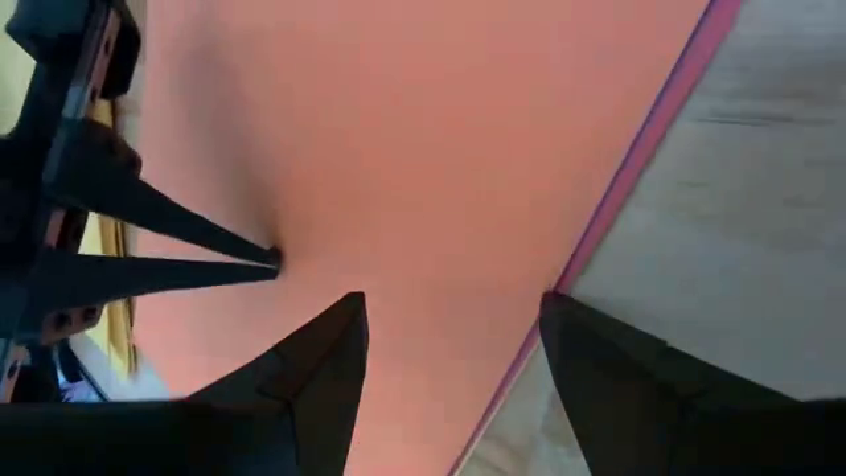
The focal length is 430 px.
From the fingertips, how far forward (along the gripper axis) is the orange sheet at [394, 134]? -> Approximately 1.7 in.
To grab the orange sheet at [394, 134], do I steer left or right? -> Left.
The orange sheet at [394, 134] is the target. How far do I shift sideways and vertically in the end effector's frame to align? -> Left by 0.8 in, then up by 1.5 in.
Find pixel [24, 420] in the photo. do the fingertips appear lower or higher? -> Higher.
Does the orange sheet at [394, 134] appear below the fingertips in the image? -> No.
